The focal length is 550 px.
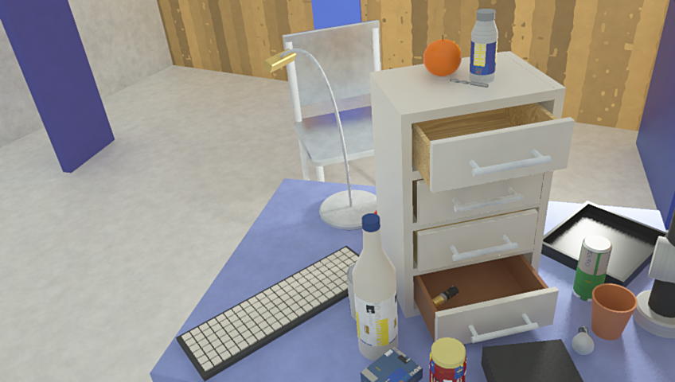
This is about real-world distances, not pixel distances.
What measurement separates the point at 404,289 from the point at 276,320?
0.877 feet

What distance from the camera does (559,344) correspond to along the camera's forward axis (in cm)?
96.3

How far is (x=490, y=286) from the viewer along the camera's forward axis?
1135mm

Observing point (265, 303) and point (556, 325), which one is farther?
point (265, 303)

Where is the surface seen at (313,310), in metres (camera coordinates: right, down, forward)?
(-0.050, 0.247, 1.128)

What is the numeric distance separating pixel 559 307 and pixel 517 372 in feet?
0.785

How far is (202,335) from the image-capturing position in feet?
3.582

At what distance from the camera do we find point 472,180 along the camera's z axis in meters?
0.868

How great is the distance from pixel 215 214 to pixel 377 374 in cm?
189.3

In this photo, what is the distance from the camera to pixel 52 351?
2.040m

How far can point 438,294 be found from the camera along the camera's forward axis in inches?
44.49

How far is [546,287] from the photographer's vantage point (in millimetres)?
1023

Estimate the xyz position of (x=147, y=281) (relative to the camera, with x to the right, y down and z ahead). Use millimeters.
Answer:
(-808, 385, 2333)

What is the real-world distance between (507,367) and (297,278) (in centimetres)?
48.3

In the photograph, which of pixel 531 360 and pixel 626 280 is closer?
pixel 531 360

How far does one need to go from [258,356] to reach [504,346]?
0.458m

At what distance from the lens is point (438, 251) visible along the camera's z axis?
101.7 centimetres

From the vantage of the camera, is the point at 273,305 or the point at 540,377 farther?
the point at 273,305

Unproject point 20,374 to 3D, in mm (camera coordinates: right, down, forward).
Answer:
(-1134, 656, 1959)

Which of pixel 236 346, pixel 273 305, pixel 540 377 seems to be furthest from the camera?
pixel 273 305

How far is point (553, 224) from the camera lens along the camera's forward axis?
132.4 cm

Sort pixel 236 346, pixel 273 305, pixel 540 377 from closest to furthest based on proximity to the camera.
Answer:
pixel 540 377 → pixel 236 346 → pixel 273 305

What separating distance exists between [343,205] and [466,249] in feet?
1.545
